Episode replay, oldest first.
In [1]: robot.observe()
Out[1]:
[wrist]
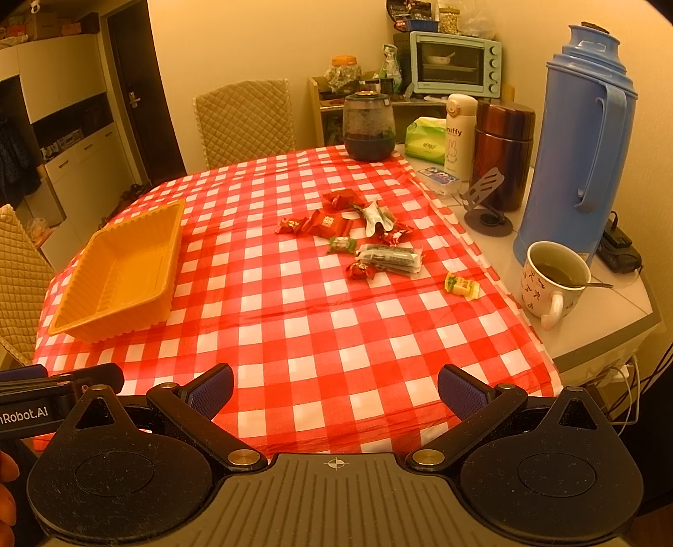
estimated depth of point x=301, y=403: 29 centimeters.
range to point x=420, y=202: 53 centimeters.
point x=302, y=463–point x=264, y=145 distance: 143 centimeters.
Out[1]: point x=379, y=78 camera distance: 123 centimeters.
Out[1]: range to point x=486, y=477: 5 centimeters.
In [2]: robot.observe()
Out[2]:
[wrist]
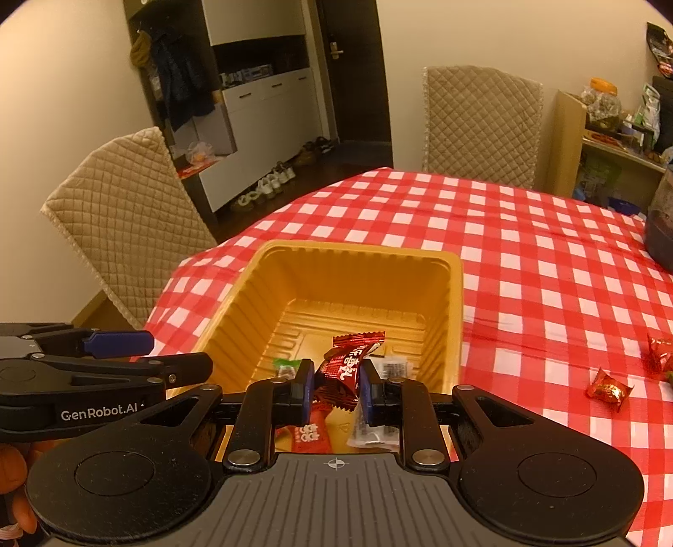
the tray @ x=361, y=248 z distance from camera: 31 centimeters.
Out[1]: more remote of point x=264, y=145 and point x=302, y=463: Point x=264, y=145.
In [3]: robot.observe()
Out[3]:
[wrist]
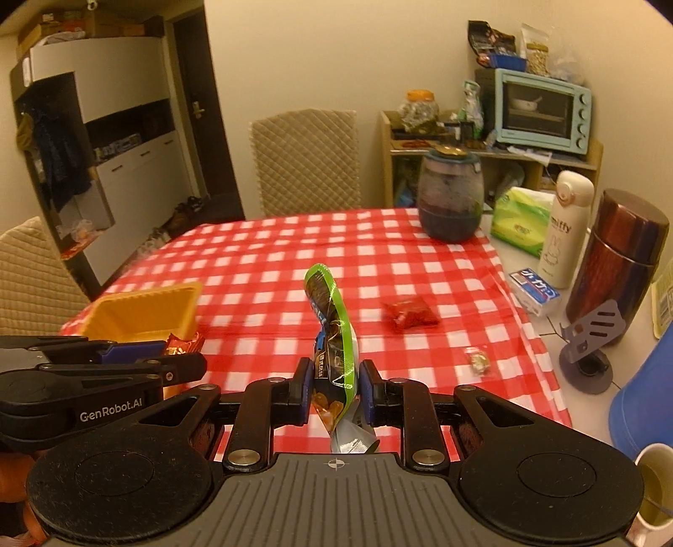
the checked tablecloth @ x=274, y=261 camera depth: 56 centimeters.
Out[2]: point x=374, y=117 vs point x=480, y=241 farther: Point x=374, y=117.
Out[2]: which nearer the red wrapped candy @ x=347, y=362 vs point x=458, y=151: The red wrapped candy @ x=347, y=362.
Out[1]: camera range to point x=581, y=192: 27 centimeters.
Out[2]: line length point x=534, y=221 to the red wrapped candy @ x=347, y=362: 45 centimeters.
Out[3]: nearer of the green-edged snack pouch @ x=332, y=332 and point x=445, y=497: Point x=445, y=497.
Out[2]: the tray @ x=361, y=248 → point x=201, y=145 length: 208 centimeters.
